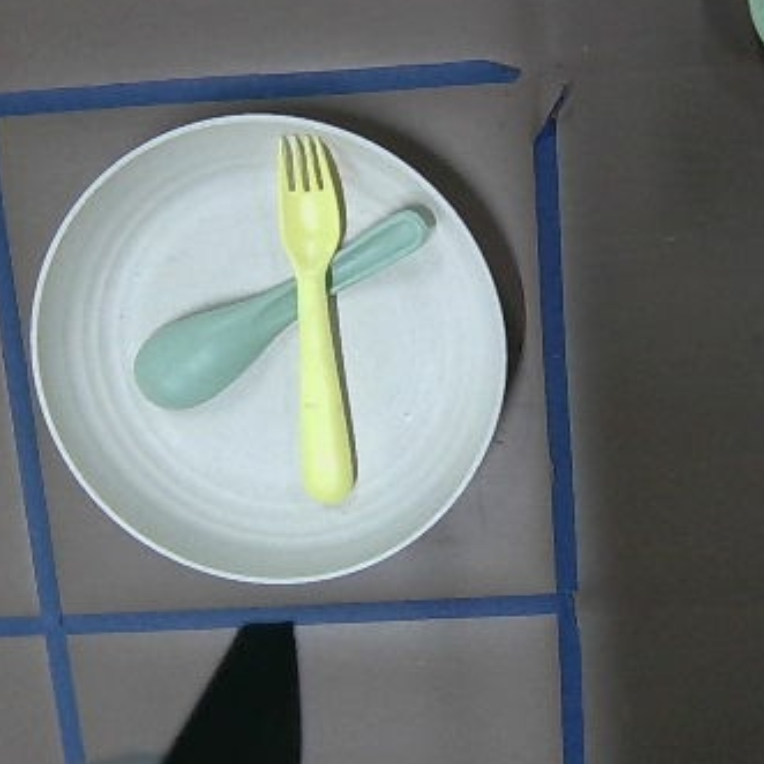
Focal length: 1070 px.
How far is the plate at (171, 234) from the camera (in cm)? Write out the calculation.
Real size ≈ 20.2 cm
Opposite edges: (98, 178), (437, 518)
Size in the image = sqrt((437 - 98)^2 + (518 - 178)^2) = 480 px
Distance = focal length * real size / size in the image = 1070 * 20.2 / 480 = 45.0 cm
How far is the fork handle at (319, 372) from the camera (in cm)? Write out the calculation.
Real size ≈ 10.4 cm
Opposite edges: (311, 274), (332, 504)
Size in the image = sqrt((332 - 311)^2 + (504 - 274)^2) = 231 px
Distance = focal length * real size / size in the image = 1070 * 10.4 / 231 = 48.2 cm
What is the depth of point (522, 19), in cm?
44.6
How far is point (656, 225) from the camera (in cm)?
45.9
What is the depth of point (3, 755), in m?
0.51
